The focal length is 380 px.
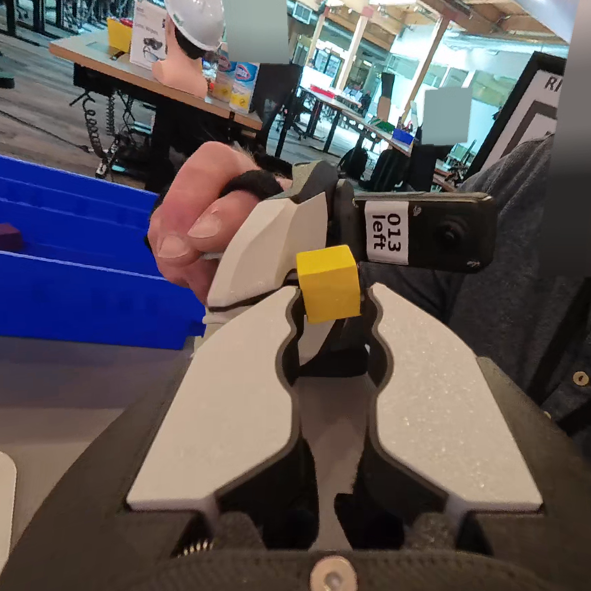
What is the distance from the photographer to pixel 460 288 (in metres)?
0.40

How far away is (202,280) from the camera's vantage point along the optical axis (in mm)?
210

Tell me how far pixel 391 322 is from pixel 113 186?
0.52 meters

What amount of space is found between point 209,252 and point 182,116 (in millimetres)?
1719

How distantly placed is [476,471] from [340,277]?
0.255 ft

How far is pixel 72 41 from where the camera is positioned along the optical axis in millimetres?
1678

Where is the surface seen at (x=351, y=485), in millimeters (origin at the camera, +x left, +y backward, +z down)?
(-58, -365, 193)

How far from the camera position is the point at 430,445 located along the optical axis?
0.219 ft

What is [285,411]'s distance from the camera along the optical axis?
77 mm

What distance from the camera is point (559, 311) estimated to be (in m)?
0.30

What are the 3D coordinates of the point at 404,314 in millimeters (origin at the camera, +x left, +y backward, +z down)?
(-32, -106, 6)

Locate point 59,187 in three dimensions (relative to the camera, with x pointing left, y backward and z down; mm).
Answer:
(289, -517, -131)

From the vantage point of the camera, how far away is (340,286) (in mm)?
129

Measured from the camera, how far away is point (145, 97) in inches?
64.05

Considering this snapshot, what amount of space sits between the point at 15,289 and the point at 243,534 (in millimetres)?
392

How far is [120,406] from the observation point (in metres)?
0.37
